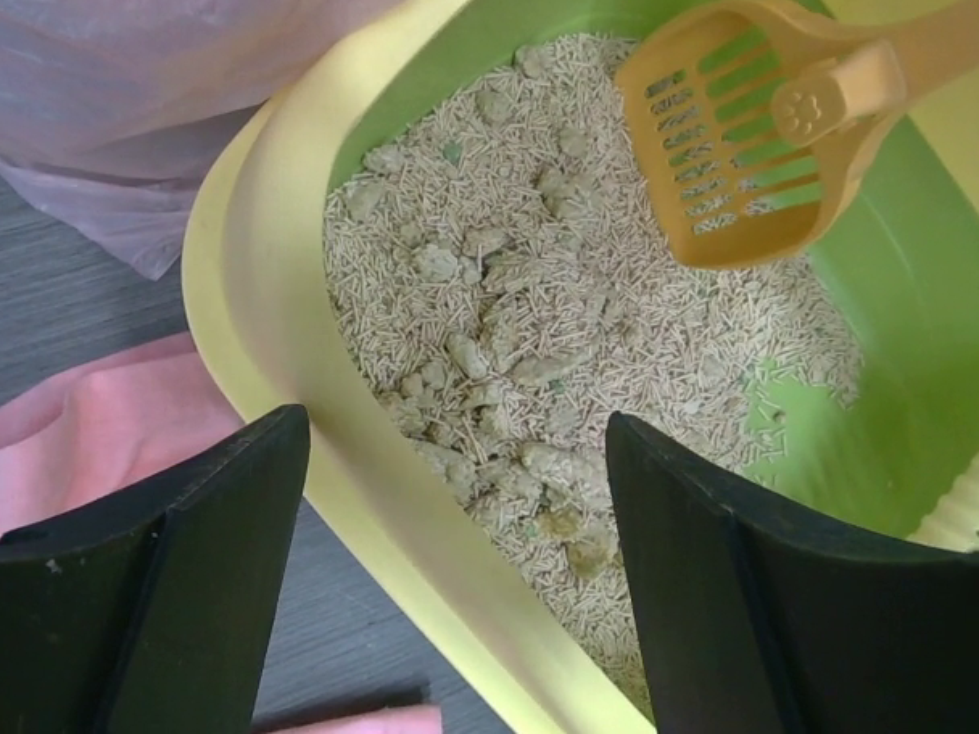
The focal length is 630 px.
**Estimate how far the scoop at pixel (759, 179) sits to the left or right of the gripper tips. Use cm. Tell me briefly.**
About 12.0 cm to the right, I think.

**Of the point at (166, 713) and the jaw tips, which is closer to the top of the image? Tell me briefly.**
The jaw tips are nearer the top of the image than the point at (166, 713).

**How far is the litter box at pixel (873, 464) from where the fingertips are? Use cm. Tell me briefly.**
Around 28.6 cm to the litter box.

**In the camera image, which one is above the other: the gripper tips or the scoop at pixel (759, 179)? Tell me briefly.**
The scoop at pixel (759, 179) appears above the gripper tips in the camera image.

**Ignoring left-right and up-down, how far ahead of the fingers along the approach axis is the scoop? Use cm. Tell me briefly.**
About 13.1 cm, forward only.

